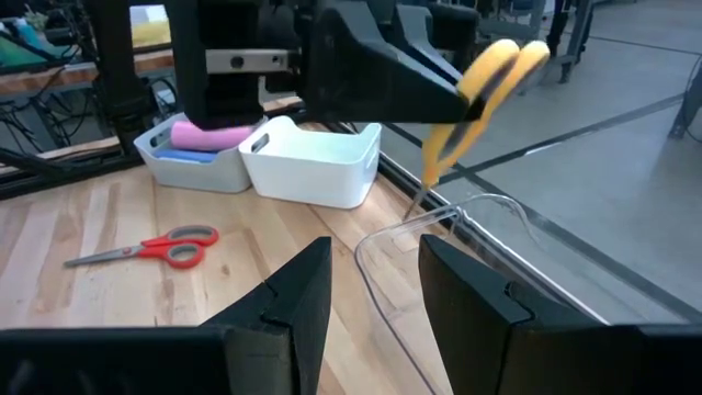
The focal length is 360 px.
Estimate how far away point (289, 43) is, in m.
0.179
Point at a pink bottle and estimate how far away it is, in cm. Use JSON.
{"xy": [191, 138], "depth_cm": 61.8}
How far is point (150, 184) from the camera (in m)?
0.624
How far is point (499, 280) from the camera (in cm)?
7.6
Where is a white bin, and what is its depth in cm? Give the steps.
Position in the image: (313, 168)
Opposite edges: (243, 157), (376, 167)
Span in the image = sqrt((376 - 243)**2 + (167 - 157)**2) = 133 px
Real span ~ 19.7 cm
Distance from the camera = focal length * real span / span in the image = 360 * 19.7 / 133 = 53.3 cm
